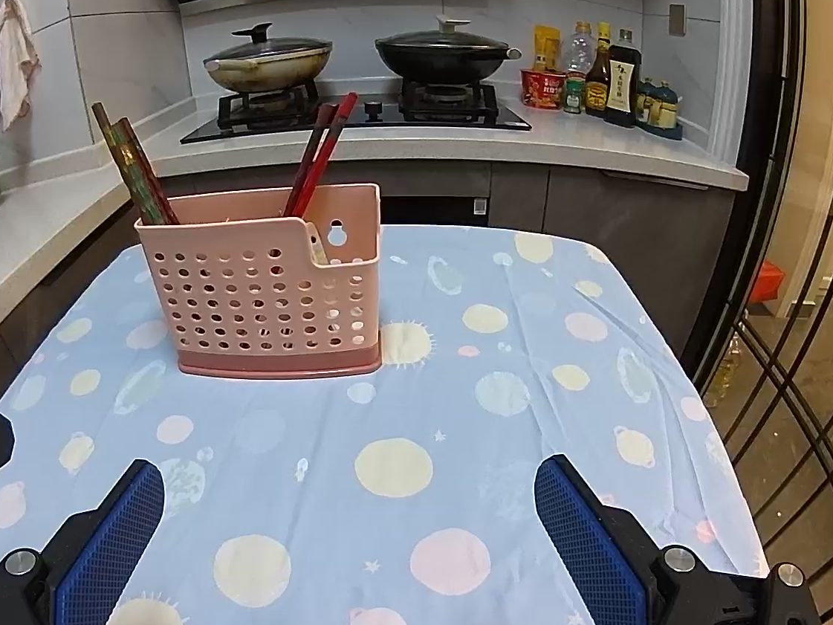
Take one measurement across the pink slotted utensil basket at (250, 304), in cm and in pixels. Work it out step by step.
Actual span ~ 15.9 cm
Edges: (256, 189), (267, 378)
Apparent span = sqrt((267 - 256)**2 + (378 - 189)**2) = 189 px
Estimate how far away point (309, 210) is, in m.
0.360
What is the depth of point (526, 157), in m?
0.776
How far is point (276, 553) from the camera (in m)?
0.263
